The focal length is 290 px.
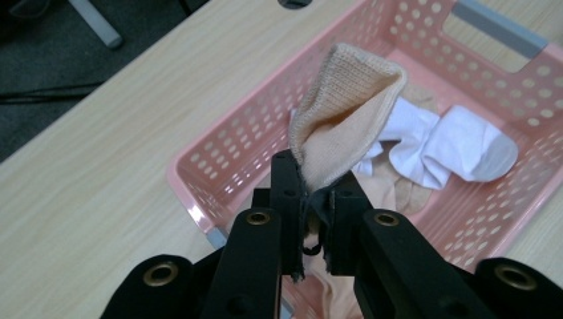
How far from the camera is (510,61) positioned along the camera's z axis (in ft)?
1.10

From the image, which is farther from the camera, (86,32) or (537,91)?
(86,32)

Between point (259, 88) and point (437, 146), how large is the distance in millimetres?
175

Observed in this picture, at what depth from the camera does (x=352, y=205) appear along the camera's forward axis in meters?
0.08

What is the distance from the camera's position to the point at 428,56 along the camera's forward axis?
0.31m

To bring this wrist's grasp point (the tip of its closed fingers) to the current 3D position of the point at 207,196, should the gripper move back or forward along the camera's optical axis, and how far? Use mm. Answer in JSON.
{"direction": "forward", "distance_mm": 148}

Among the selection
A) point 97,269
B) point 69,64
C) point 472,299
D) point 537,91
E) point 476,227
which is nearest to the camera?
point 472,299

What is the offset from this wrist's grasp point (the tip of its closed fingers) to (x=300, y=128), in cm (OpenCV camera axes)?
(-0.2, -2.0, 0.2)

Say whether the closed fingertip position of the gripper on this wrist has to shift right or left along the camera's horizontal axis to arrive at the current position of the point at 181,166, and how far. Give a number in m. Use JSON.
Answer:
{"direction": "left", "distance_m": 0.091}

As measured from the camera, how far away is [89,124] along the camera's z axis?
34.7 cm

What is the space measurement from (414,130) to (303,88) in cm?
11.6

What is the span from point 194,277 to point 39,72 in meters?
1.58

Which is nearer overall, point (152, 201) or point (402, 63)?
point (152, 201)

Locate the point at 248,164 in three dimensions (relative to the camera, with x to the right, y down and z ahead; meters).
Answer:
(-0.035, 0.005, 0.306)

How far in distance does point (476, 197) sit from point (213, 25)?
366 mm

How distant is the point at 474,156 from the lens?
10.93 inches

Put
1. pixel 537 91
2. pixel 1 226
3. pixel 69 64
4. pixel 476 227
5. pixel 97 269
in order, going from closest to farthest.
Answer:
1. pixel 476 227
2. pixel 537 91
3. pixel 97 269
4. pixel 1 226
5. pixel 69 64

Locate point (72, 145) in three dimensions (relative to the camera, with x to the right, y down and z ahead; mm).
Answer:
(-248, -17, 339)

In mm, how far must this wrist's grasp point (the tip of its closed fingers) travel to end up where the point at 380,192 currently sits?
168

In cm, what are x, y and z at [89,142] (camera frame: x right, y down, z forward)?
(-22.7, -2.0, 33.8)

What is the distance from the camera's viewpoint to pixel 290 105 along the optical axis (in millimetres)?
301

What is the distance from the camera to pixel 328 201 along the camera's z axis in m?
0.09

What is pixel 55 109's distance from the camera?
1143 millimetres

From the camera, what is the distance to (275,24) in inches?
14.66

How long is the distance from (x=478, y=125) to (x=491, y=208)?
0.312 ft

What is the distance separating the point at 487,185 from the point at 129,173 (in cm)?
37.1

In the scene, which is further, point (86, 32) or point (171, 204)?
point (86, 32)
